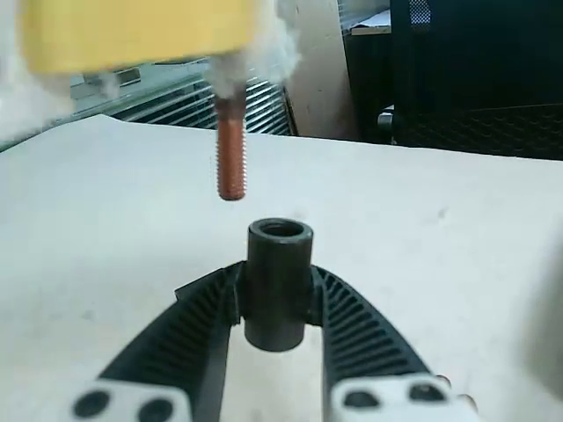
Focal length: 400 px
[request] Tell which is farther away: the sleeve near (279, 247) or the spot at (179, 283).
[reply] The spot at (179, 283).
